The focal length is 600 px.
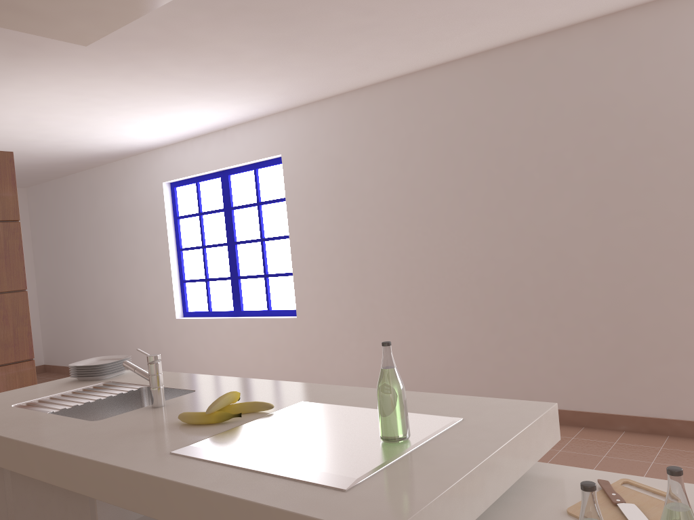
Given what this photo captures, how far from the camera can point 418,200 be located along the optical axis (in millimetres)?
4427

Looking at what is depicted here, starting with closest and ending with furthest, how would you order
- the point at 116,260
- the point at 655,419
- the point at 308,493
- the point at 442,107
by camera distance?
the point at 308,493 → the point at 655,419 → the point at 442,107 → the point at 116,260

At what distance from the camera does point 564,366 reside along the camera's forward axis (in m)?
3.86

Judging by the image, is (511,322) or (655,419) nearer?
(655,419)

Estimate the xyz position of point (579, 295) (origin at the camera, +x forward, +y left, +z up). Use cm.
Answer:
(377, -146, -22)

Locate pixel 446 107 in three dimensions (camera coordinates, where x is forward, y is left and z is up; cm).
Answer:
(424, -70, 107)

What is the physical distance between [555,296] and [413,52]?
1830 mm

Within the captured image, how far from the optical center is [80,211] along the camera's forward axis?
730 cm

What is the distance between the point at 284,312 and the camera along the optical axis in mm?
5473

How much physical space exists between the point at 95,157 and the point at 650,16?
211 inches

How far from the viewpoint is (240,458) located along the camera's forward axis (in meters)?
1.38

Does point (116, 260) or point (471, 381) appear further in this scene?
point (116, 260)

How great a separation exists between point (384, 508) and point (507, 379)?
10.6 ft

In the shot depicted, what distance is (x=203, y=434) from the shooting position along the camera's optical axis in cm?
162

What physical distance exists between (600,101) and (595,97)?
45 millimetres

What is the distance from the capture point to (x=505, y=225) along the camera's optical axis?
4.04 meters

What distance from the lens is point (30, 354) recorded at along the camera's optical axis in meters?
3.45

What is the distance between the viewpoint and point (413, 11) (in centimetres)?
322

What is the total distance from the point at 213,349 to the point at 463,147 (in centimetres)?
324

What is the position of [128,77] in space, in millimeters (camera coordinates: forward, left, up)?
(3872, 1408, 1177)

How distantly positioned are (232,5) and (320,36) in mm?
671

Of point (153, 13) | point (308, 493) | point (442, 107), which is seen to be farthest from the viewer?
point (442, 107)

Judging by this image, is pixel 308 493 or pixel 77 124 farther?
pixel 77 124
